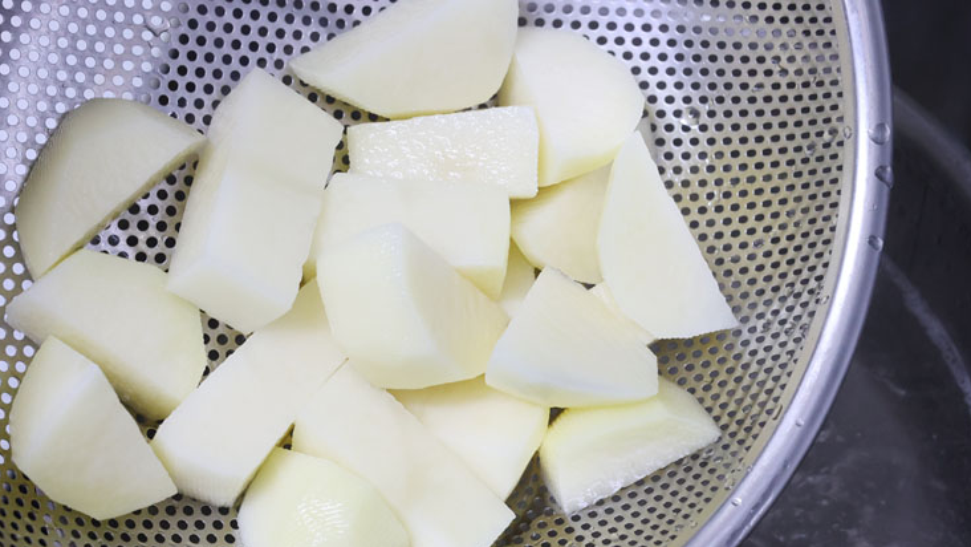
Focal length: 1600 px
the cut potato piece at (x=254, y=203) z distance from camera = 334 mm.
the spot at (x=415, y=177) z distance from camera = 354 mm.
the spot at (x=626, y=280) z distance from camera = 340 mm.
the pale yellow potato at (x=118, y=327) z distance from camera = 335 mm.
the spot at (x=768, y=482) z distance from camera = 319 mm.
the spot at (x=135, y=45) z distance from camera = 356 mm.
